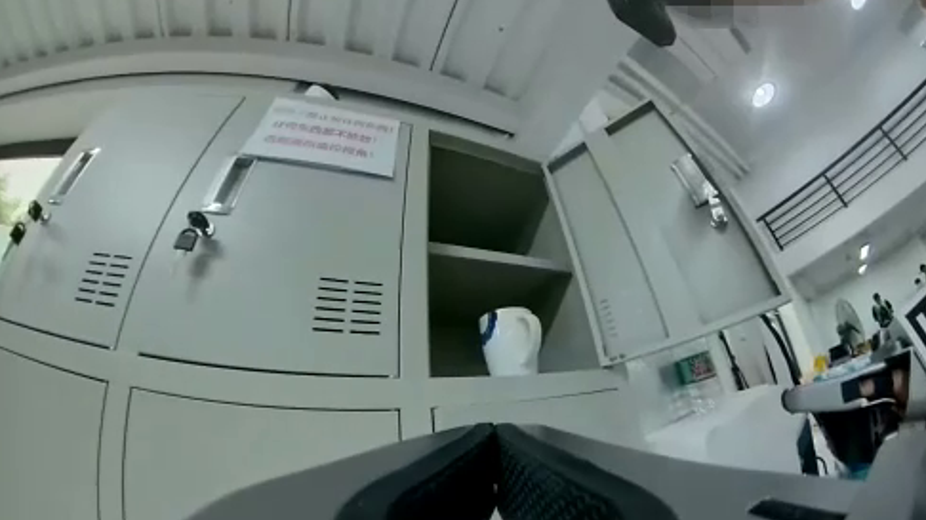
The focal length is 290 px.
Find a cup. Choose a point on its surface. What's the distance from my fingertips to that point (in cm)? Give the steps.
Where the fingertips would meet: pixel (508, 418), depth ≈ 11.0 cm
Cup: pixel (513, 340), depth ≈ 36.5 cm
Forward = object depth - fingertip depth = 36.5 - 11.0 = 25.5 cm
Right of the fingertips ≈ 2.4 cm
Down from the fingertips ≈ 1.5 cm
Total distance = sqrt(forward^2 + right^2 + down^2) = sqrt(25.5^2 + 2.4^2 + 1.5^2) = 25.7 cm
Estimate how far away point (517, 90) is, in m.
1.41
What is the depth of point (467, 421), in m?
0.27
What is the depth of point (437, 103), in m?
1.24
